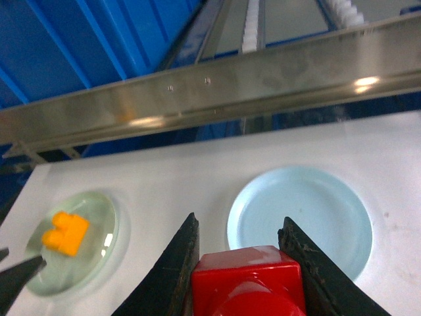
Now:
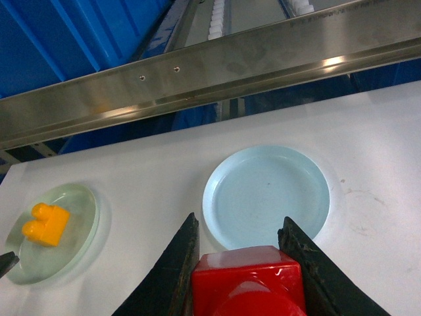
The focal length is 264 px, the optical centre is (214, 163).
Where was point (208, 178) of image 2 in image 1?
[234, 197]
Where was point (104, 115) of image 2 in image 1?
[129, 124]
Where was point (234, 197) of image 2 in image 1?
[261, 222]
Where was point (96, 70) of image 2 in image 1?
[122, 78]
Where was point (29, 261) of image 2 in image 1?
[47, 271]
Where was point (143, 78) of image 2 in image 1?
[171, 88]
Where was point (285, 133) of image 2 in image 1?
[321, 153]
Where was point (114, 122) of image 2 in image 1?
[138, 131]
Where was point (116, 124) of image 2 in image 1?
[141, 134]
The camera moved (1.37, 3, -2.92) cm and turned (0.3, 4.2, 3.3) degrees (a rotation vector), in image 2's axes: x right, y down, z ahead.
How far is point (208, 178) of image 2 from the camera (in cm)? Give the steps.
Match in image 1: (234, 197)
Lens distortion: small
With the camera's turn undone = (234, 197) rotated by (-0.3, -4.2, -3.3) degrees = (217, 198)
Shift in y = 198 − 178 = 20 px
Pixels from centre = 198 − 163 = 35 px
Depth = (focal length × move down − pixels from centre × move ahead) ÷ shift = (264 × 3 − 35 × (-2.92)) ÷ 20 = (792 − (-102.2)) ÷ 20 = 894.2 ÷ 20 = 44.7 cm
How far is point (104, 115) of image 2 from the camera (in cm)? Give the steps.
Match in image 1: (129, 124)
Lens distortion: small
With the camera's turn undone = (129, 124) rotated by (-0.3, -4.2, -3.3) degrees = (105, 130)
Shift in y = 130 − 115 = 15 px
Pixels from centre = 130 − 163 = -33 px
Depth = (focal length × move down − pixels from centre × move ahead) ÷ shift = (264 × 3 − (-33) × (-2.92)) ÷ 15 = (792 − 96.36) ÷ 15 = 695.64 ÷ 15 = 46.4 cm
